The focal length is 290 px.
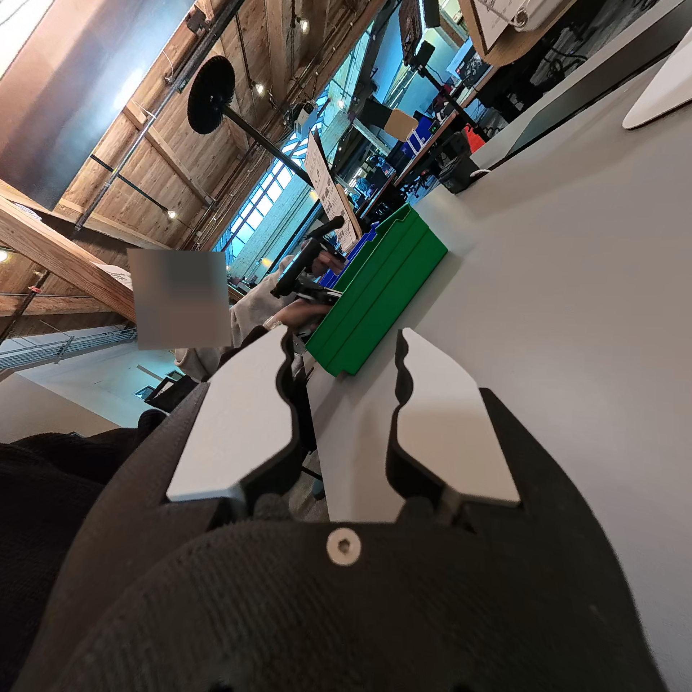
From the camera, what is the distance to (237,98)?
4.633 metres

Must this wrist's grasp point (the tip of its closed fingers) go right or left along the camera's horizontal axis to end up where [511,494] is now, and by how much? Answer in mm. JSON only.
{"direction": "right", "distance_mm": 36}

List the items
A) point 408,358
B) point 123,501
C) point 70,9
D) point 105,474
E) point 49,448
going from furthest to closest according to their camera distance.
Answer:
point 70,9, point 105,474, point 49,448, point 408,358, point 123,501

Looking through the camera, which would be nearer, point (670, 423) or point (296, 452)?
point (296, 452)

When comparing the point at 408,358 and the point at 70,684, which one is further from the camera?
the point at 408,358

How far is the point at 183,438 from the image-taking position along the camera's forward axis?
0.074m

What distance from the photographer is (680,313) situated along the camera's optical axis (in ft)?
0.481

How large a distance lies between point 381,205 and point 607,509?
16.315ft

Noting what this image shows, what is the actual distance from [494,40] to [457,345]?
286 millimetres

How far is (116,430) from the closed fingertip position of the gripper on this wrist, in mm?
470

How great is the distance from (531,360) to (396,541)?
20.0 centimetres

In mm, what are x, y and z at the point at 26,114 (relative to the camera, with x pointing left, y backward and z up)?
(1926, -1753, 1398)

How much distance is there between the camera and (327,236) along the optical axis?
4.212 m

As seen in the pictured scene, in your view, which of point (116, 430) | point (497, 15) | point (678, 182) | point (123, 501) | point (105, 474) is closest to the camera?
point (123, 501)

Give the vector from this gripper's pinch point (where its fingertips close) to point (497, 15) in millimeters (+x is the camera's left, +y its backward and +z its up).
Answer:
(-134, -111, 285)

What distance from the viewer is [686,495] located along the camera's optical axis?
0.109m

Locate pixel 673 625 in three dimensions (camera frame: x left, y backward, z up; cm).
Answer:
(-10.7, -9.5, -9.1)

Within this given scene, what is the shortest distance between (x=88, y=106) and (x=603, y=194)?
9.113 ft

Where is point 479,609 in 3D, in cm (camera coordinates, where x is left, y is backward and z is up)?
(-2.0, -4.4, -4.0)

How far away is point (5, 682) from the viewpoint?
0.179 meters

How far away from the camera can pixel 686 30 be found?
11.39 inches

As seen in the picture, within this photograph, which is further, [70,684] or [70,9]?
[70,9]

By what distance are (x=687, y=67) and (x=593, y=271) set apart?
0.221m

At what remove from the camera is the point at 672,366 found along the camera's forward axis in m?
0.136

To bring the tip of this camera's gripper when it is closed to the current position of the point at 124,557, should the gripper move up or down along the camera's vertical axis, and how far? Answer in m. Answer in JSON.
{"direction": "down", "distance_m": 0.045}

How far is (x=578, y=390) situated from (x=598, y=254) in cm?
11.7

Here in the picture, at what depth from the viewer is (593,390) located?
0.160 metres
